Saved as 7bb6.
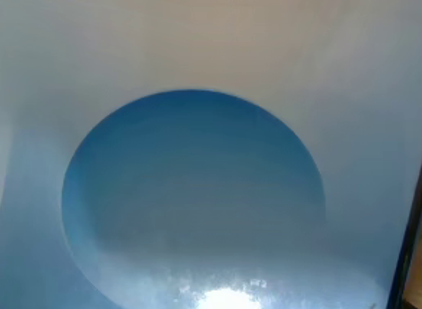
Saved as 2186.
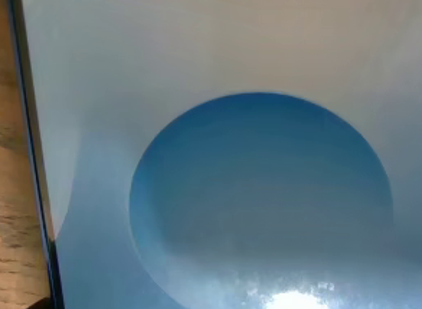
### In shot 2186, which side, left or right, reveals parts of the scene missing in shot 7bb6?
Left.

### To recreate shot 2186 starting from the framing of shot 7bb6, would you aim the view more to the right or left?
Left.

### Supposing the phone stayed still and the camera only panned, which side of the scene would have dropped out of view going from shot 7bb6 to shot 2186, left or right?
Right.

